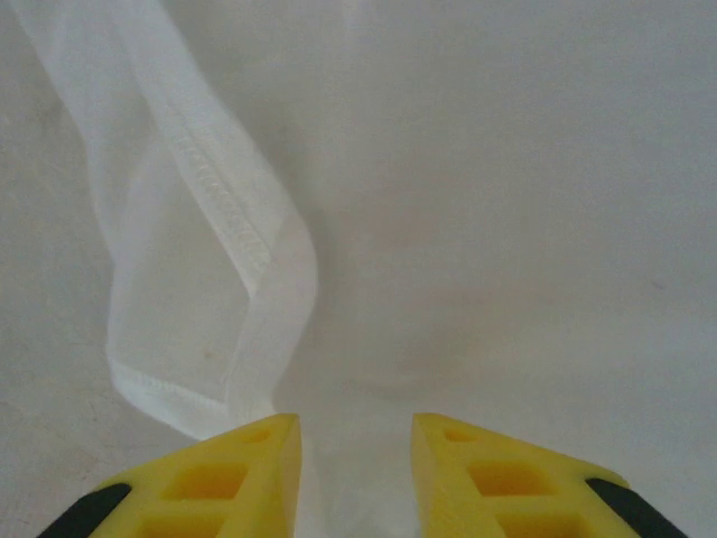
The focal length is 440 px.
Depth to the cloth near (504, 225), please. 3.9 inches
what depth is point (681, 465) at 4.1 inches
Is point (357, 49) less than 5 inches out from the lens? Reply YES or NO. YES
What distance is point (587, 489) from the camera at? 2.4 inches
